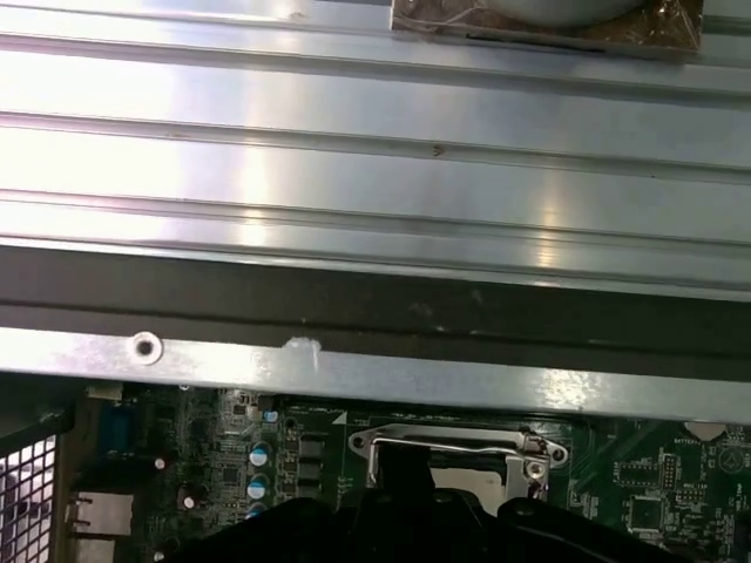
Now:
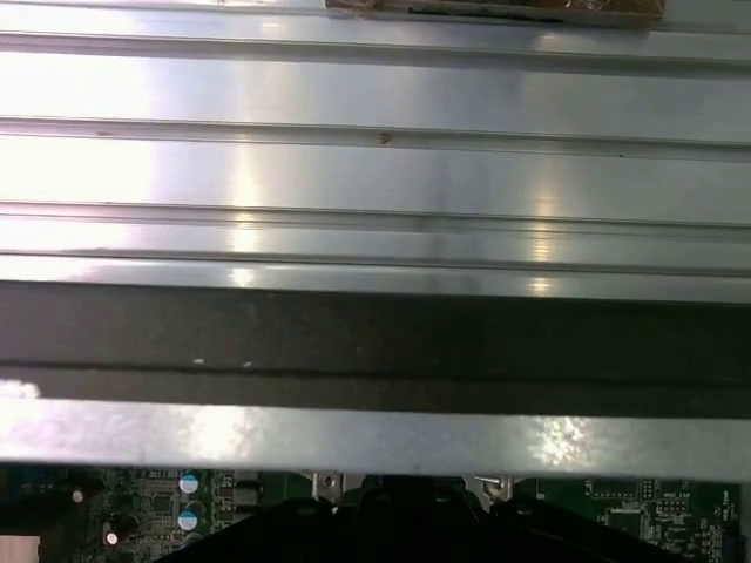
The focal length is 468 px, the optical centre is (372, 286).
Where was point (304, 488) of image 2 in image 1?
[359, 466]
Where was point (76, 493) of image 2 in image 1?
[159, 460]
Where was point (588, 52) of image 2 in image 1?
[627, 80]
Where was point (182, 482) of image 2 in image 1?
[252, 455]
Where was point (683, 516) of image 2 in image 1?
[700, 505]
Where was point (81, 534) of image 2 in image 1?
[157, 499]
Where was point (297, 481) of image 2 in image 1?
[353, 459]
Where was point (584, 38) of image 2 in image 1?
[624, 67]
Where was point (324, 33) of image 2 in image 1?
[384, 53]
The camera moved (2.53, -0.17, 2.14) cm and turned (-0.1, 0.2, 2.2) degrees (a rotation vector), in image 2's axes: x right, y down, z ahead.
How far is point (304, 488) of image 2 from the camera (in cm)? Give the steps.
Same point in image 1: (359, 466)
Lens distortion: small
With the camera's turn undone = (359, 466) rotated by (0.1, -0.2, -2.2) degrees = (364, 465)
Disparity in x = 364 − 304 = 60 px
Pixels from centre = 364 − 372 = -8 px
Depth = (focal length × move right − pixels from centre × move ahead) / disparity = (468 × 2.53 − (-8) × 2.14) / 60 = (1184.04 − (-17.12)) / 60 = 1201.16 / 60 = 20.0 cm
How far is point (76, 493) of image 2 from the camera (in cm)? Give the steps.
Same point in image 1: (159, 460)
Lens distortion: small
With the camera's turn undone = (159, 460) rotated by (0.1, -0.2, -2.2) degrees = (164, 467)
Disparity in x = 164 − 76 = 88 px
Pixels from centre = 164 − 372 = -208 px
Depth = (focal length × move right − pixels from centre × move ahead) / disparity = (468 × 2.53 − (-208) × 2.14) / 88 = (1184.04 − (-445.12)) / 88 = 1629.16 / 88 = 18.5 cm
